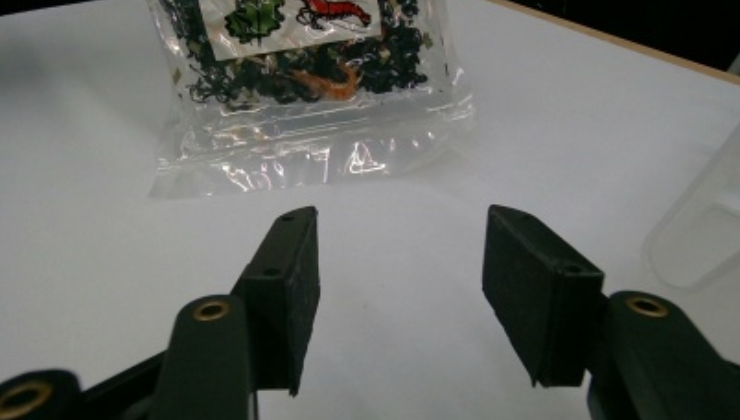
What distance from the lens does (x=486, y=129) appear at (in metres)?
0.275

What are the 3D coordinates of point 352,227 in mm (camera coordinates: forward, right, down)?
(209, -9, 9)

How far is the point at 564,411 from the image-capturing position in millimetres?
148

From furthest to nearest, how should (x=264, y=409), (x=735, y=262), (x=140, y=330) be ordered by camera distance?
1. (x=735, y=262)
2. (x=140, y=330)
3. (x=264, y=409)

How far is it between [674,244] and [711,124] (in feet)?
0.472

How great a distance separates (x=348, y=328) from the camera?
169 millimetres

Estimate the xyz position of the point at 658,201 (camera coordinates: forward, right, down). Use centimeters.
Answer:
(22.9, 16.5, -0.5)

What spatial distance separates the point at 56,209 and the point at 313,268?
0.200m

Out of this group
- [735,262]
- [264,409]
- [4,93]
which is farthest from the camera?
[4,93]

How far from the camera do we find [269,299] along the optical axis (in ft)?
0.236

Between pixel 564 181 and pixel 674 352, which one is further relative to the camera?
pixel 564 181

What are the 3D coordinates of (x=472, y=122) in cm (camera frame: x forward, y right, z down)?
(28.0, 7.2, -6.1)

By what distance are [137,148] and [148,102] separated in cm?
5.6

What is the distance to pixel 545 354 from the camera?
0.076 m

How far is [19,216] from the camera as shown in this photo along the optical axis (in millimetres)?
210

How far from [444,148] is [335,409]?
171 mm

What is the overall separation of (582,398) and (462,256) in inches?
2.96

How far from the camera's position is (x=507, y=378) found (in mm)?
156

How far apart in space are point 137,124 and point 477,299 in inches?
9.70

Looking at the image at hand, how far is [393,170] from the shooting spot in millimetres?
242

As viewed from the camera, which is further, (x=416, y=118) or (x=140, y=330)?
(x=416, y=118)

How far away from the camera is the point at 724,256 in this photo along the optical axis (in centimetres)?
20.2
